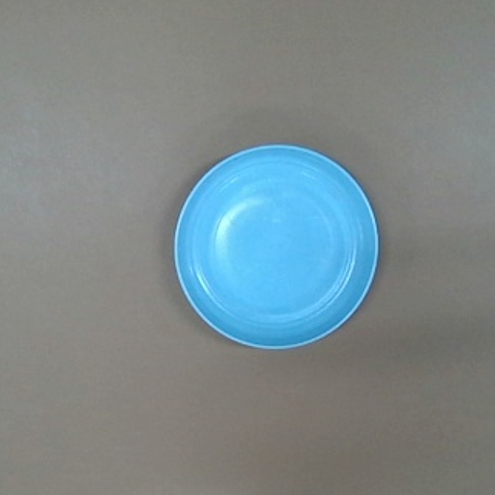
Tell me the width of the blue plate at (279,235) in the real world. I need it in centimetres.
Approx. 19.8 cm

